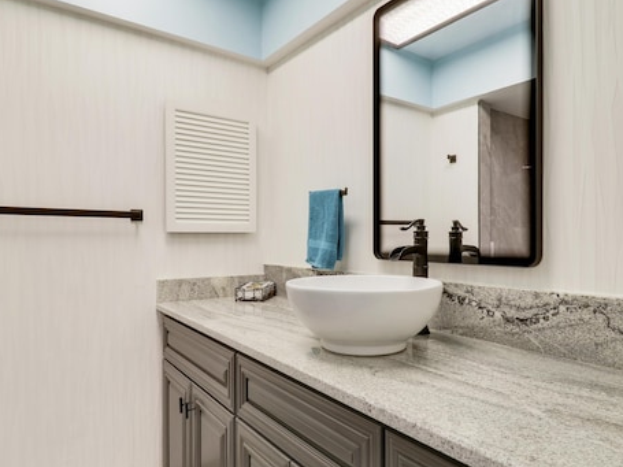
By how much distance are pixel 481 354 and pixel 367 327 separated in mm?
314

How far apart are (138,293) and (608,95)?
183 cm

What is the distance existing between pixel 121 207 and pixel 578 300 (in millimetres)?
1724

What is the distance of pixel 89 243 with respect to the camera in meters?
1.75

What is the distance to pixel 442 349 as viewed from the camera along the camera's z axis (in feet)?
3.37

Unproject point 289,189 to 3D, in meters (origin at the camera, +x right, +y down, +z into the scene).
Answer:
(-0.11, -0.22, 2.05)

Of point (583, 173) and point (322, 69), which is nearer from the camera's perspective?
point (583, 173)

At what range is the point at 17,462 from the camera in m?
1.60

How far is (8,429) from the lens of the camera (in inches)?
62.6

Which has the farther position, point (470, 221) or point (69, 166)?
point (69, 166)

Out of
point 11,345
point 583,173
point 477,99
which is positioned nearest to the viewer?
point 583,173

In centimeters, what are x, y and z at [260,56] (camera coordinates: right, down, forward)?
(-26, -92, 214)

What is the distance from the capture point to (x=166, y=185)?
1898mm

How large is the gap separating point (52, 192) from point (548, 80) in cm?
178

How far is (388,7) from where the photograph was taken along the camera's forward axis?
4.79 ft

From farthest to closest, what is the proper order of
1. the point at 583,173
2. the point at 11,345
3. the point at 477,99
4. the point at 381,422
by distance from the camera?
the point at 11,345 > the point at 477,99 > the point at 583,173 > the point at 381,422

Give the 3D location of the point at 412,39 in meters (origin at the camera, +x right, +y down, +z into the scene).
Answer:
(0.35, -0.67, 1.38)

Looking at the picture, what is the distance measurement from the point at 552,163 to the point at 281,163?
4.48 feet

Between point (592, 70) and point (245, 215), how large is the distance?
1.57 meters

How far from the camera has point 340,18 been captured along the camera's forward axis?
66.9 inches

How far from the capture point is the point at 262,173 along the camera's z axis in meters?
2.20

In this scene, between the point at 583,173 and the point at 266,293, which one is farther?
the point at 266,293

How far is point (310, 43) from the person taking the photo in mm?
1896
